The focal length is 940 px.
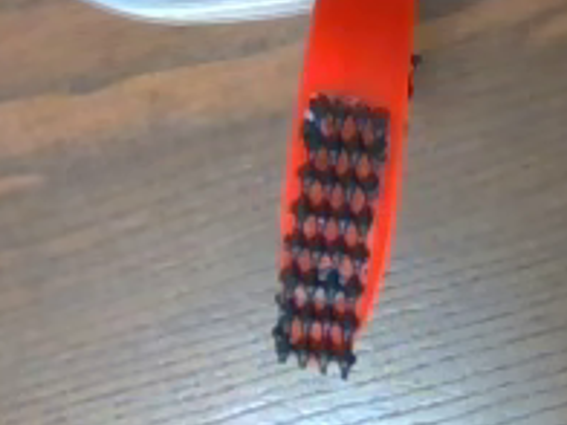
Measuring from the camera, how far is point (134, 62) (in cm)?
26.0

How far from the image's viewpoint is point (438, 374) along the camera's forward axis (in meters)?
0.255

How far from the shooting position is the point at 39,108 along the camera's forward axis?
26.7cm

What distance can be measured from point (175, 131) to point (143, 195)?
19 mm

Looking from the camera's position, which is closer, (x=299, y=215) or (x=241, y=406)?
(x=299, y=215)

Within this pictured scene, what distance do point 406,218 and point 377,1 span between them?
9.3 cm

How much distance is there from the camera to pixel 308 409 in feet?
0.860

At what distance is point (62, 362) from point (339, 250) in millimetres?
126

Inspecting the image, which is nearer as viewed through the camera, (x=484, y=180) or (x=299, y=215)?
(x=299, y=215)

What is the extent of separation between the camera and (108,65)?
262 mm

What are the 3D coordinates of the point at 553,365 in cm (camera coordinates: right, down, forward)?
(7.3, 4.1, 24.9)

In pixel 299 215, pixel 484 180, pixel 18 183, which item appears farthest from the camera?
pixel 18 183

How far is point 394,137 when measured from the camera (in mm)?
171

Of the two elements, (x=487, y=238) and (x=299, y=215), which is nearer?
(x=299, y=215)

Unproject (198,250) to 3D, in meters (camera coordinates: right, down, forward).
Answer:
(-0.022, 0.010, 0.263)

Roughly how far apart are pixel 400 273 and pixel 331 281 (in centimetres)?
8.2

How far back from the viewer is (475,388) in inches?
9.98

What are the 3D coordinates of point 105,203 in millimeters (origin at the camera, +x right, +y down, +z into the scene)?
(-47, -3, 266)

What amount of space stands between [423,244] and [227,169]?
57 mm

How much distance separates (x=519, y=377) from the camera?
251mm

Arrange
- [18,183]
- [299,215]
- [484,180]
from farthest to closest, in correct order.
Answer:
[18,183] > [484,180] > [299,215]

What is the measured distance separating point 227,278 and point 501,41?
0.321 ft

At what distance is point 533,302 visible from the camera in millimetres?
248
